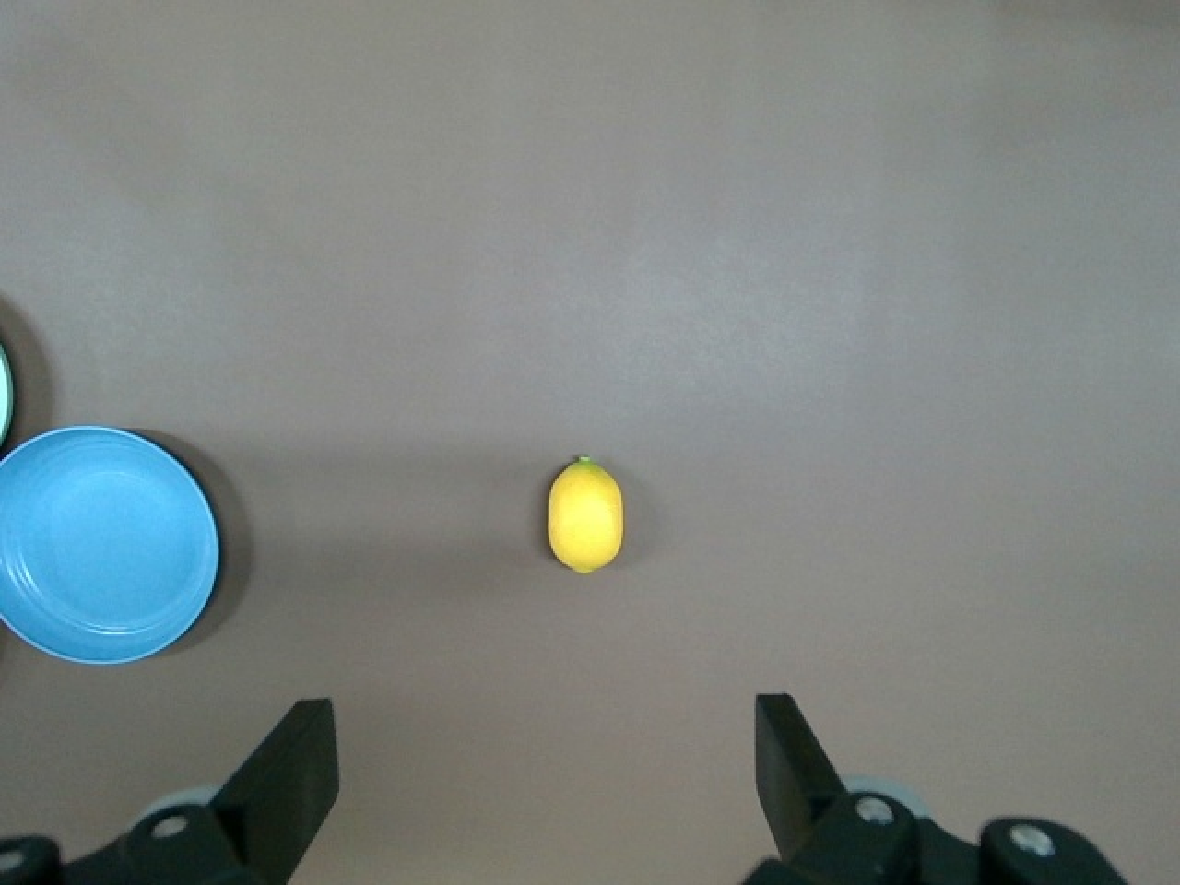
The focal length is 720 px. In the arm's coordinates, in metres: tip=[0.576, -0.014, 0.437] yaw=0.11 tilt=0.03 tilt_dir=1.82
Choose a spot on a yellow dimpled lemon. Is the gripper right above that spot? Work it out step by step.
Yellow dimpled lemon: at (583, 496)
Spot straight below the gripper: (578, 480)
Error right in the image ≈ 0.005 m
Error up in the image ≈ -0.012 m
Image right, in the arm's axes = (cos(yaw), sin(yaw)) = (cos(0.11), sin(0.11)) = (0.994, 0.110)
Image up, in the arm's axes = (-sin(yaw), cos(yaw)) = (-0.110, 0.994)
Move = error right · image right + error up · image up = 0.005 · (0.994, 0.110) + (-0.012) · (-0.110, 0.994) = (0.006, -0.011) m
Target = tip + move = (0.576, -0.014) + (0.006, -0.011) = (0.582, -0.025) m
Distance to move = √(0.006² + (-0.011)²) = 0.013 m
Lined up (within 0.02 m)? 0.013 < 0.02, so yes
